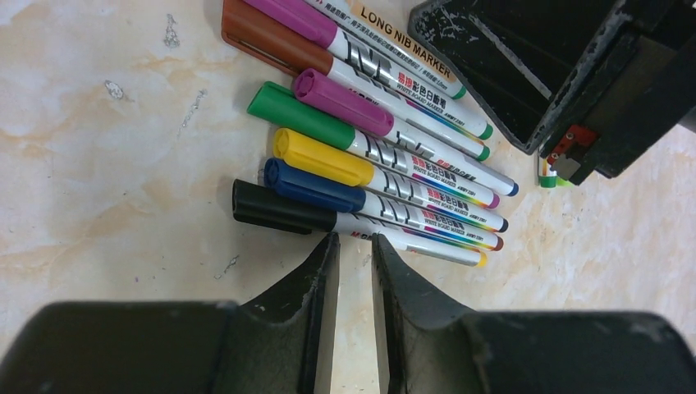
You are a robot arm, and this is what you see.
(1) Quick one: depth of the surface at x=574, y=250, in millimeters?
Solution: 261 millimeters.
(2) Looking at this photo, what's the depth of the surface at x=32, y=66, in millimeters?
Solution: 98 millimeters, roughly.
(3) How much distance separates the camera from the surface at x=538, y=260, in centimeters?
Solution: The surface at x=538, y=260 sits about 23.8 centimeters away.
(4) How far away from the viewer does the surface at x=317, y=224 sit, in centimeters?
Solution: 13.9 centimeters.
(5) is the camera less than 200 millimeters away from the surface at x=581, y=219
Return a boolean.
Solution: false
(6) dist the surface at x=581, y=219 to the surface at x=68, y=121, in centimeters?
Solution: Somewhere around 30.1 centimeters.
